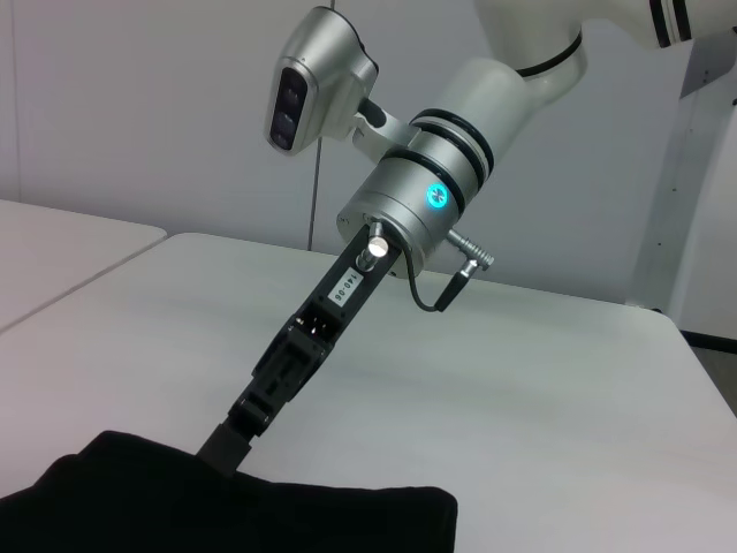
### When you look at this photo, can you tell me which of the two, pixel (667, 478) or pixel (560, 228), is positioned farther away from the camera that took it?
Looks like pixel (560, 228).

### Which is further into the scene, pixel (564, 334) or pixel (268, 179)?
Pixel (268, 179) is more distant.

### I want to know how far pixel (175, 196) is from the camera.
Pixel (175, 196) sits about 34.3 inches away.

### Guess how far pixel (312, 169) is from the lens.
It's 33.0 inches away.

### Compute the depth of pixel (295, 181) in camera coordinates.
33.3 inches or so.

### distance from pixel (175, 196) to pixel (312, 169)?
Around 7.0 inches.

